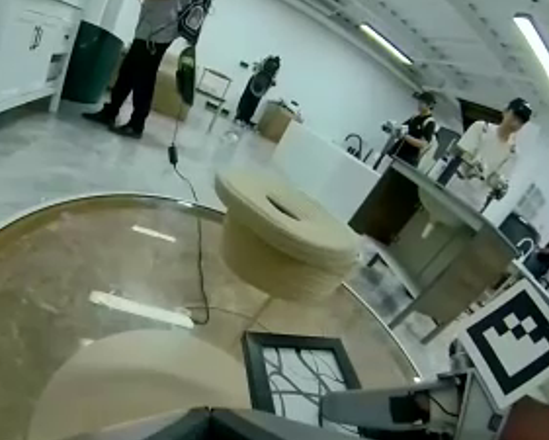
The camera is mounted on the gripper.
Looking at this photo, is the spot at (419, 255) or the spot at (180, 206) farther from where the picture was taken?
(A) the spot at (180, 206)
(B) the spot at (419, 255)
(B) the spot at (419, 255)
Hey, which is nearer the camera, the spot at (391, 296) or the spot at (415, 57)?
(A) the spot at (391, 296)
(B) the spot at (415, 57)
(A) the spot at (391, 296)
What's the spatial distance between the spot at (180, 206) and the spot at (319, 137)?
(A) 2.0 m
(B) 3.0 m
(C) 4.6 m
(B) 3.0 m
